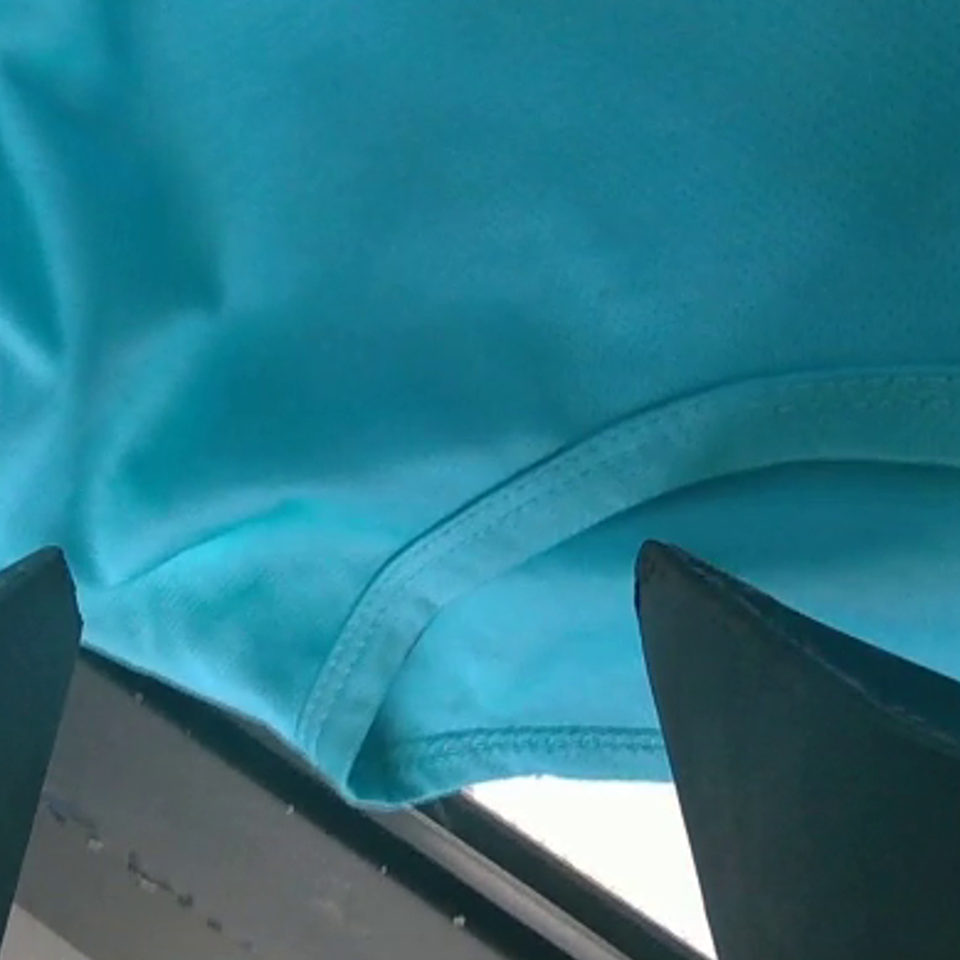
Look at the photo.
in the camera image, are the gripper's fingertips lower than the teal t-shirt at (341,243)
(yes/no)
Yes.
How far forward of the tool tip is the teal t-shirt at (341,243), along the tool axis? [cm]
4.3
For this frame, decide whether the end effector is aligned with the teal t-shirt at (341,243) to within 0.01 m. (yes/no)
No.
